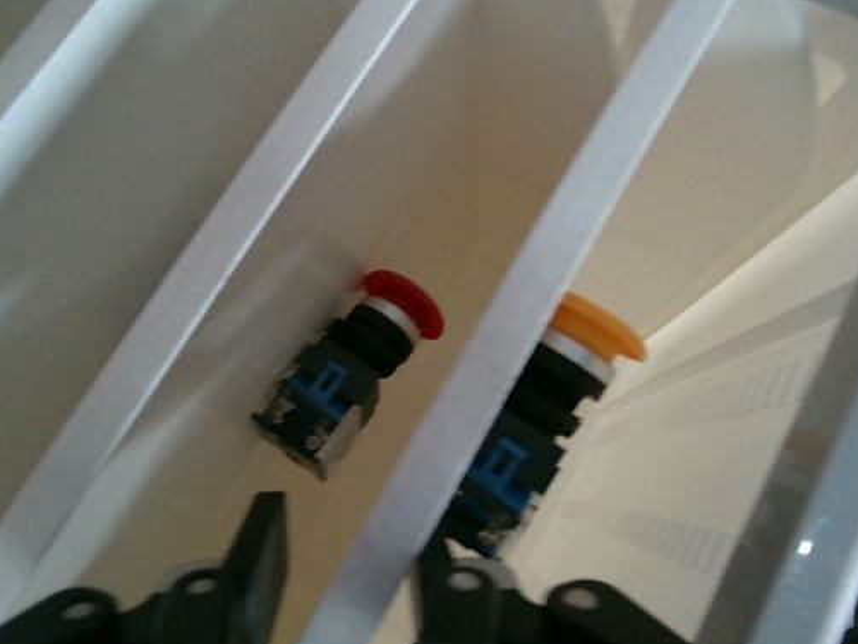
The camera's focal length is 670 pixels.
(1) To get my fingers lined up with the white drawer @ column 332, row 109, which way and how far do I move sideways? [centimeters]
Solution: 0.3 centimetres left
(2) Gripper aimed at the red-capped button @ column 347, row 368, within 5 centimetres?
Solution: Yes
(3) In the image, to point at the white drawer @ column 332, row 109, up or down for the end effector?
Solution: Up
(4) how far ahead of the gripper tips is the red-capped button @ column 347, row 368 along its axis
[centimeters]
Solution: ~9.4 centimetres
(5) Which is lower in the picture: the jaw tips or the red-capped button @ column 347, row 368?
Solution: The jaw tips
